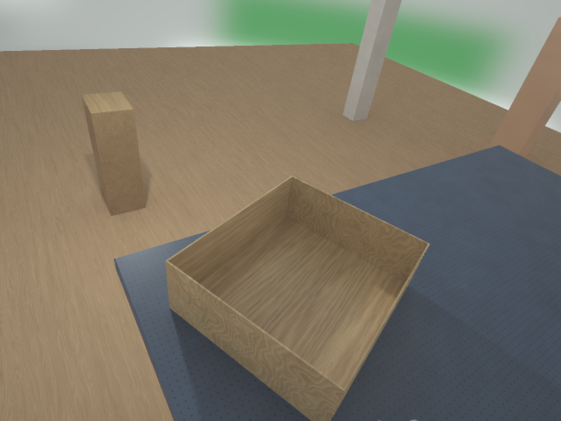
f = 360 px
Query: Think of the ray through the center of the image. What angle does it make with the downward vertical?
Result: 52°
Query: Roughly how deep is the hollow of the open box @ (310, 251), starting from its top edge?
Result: 9.6cm
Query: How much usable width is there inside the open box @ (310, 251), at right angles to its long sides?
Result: 26.1cm
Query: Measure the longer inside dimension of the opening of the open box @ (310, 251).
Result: 29.1cm
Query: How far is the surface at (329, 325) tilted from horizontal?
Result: 0°
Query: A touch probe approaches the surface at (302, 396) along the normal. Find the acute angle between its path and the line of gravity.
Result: 90°
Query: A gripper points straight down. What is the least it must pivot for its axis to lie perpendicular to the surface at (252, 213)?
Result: 90°
